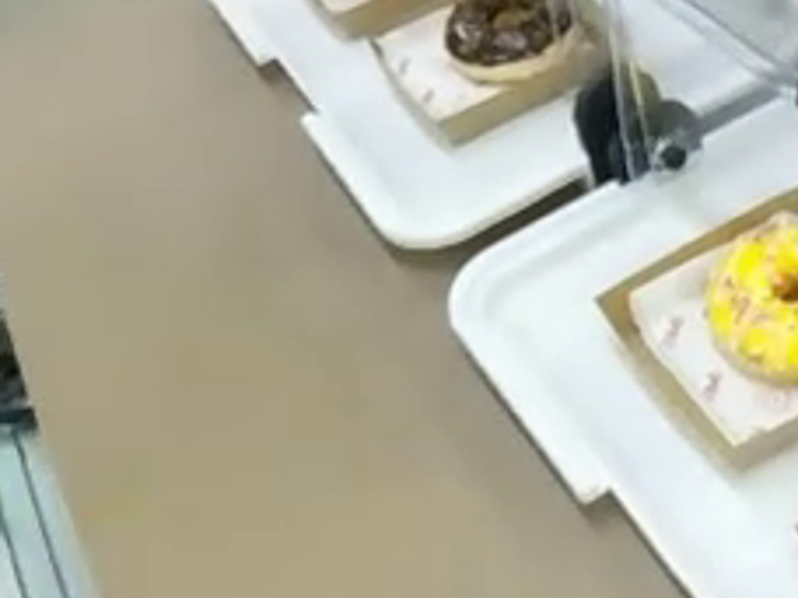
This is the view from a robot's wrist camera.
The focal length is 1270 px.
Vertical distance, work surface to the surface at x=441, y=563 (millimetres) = 0
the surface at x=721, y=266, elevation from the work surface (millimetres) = 32
